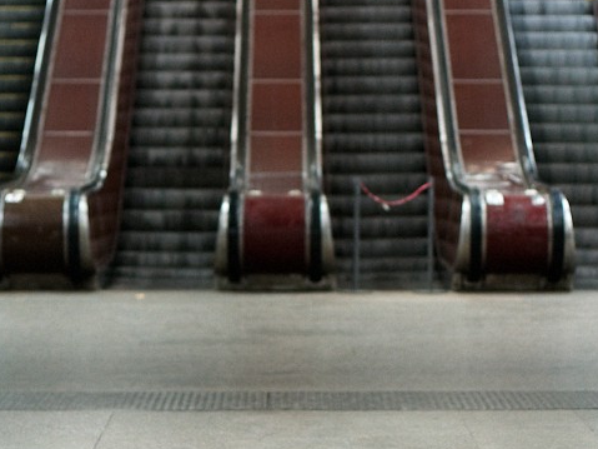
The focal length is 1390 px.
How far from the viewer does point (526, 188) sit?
13.2 metres

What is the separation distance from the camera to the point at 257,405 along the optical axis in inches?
293

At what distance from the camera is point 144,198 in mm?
14682

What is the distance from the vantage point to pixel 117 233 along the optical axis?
1423 cm

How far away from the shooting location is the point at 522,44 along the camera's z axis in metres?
16.4

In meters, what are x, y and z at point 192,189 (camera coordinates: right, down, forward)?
(-1.14, -0.37, 14.81)

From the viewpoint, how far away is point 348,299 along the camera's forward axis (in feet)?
39.8

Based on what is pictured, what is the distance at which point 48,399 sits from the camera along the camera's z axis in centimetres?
756

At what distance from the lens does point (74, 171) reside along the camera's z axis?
13.7m

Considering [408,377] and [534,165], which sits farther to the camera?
[534,165]

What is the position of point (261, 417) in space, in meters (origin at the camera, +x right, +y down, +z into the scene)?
(-0.19, 0.99, 7.14)

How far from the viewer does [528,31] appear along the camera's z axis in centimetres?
1655

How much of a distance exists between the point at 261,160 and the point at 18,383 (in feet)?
20.8

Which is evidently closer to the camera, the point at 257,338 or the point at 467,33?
the point at 257,338

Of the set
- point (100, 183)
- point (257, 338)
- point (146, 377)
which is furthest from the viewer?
point (100, 183)

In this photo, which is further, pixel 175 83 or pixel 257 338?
pixel 175 83

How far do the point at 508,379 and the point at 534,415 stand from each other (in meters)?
1.04

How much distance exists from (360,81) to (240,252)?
4.23 metres

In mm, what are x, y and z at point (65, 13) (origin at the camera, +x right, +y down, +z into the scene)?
(-2689, -2431, 15893)

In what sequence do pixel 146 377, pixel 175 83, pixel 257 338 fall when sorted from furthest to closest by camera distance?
pixel 175 83 > pixel 257 338 > pixel 146 377

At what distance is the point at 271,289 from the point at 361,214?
2.13m

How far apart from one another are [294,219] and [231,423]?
5.85 m

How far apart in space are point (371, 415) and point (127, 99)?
894cm
